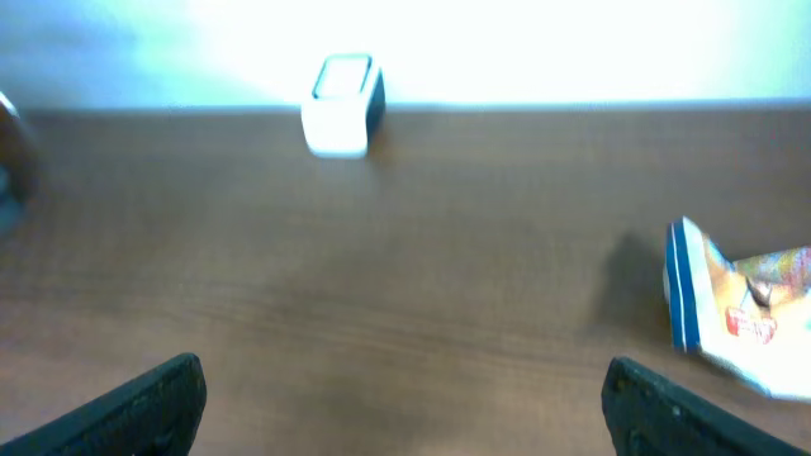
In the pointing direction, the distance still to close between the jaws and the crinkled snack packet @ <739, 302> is 4.7 in.
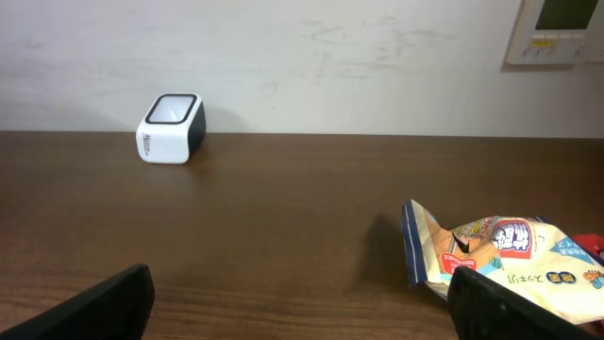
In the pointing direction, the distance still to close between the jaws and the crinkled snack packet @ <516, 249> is 6.0 in.
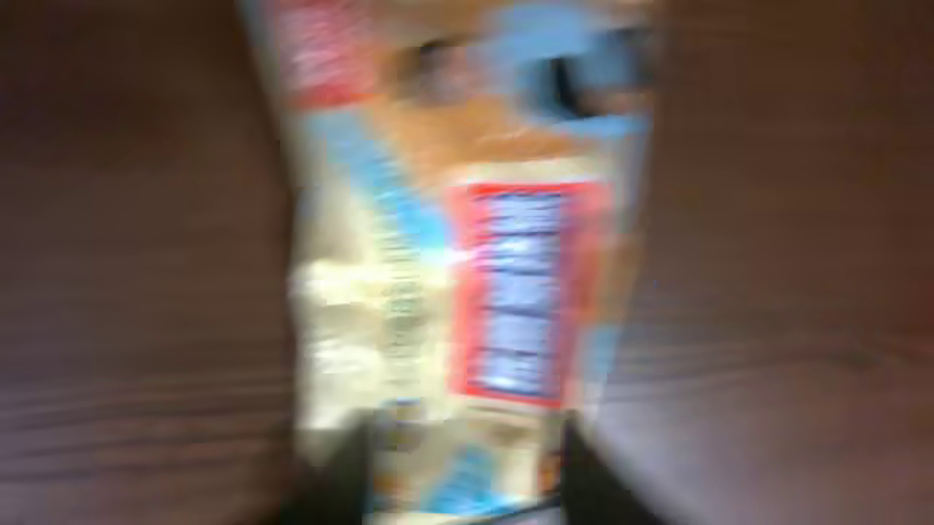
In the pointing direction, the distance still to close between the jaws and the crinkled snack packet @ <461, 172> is 3.3 in.
